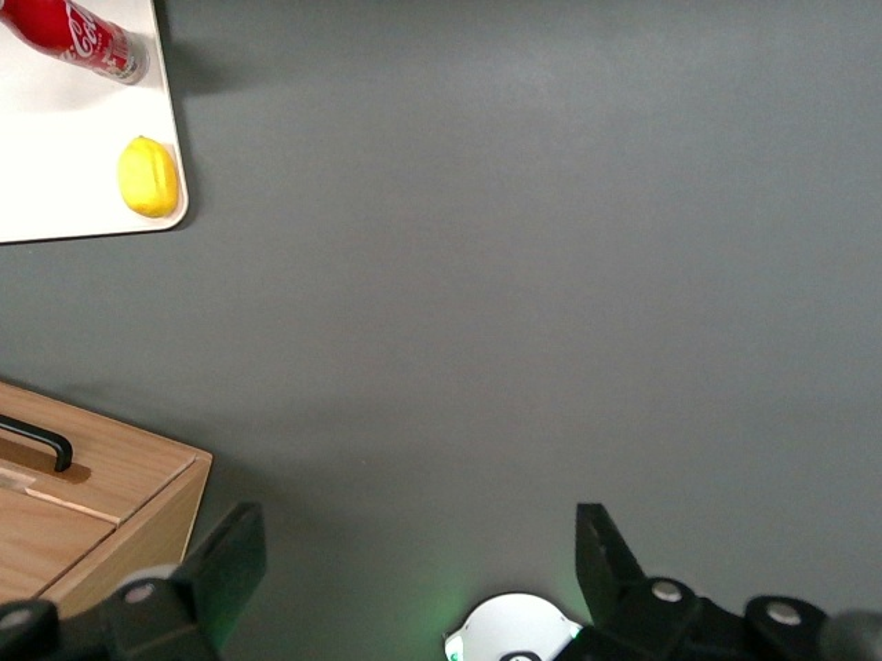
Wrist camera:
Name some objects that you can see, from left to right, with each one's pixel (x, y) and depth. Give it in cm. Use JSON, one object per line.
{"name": "white tray", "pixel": [64, 127], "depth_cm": 57.1}
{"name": "red bottle", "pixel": [65, 30], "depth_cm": 45.2}
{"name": "wooden drawer box", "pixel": [127, 501], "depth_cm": 52.7}
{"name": "yellow lemon", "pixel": [146, 172], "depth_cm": 55.8}

